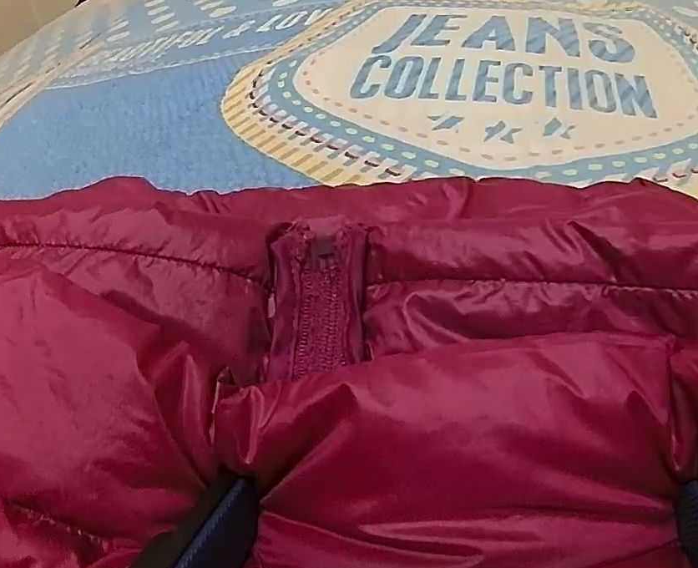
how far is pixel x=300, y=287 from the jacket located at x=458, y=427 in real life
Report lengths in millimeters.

52 millimetres

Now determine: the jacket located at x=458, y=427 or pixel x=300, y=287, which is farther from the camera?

pixel x=300, y=287

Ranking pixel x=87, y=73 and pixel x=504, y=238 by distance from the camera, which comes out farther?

pixel x=87, y=73

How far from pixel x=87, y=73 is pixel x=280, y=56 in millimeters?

239 millimetres

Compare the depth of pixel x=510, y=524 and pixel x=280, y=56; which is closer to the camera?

pixel x=510, y=524

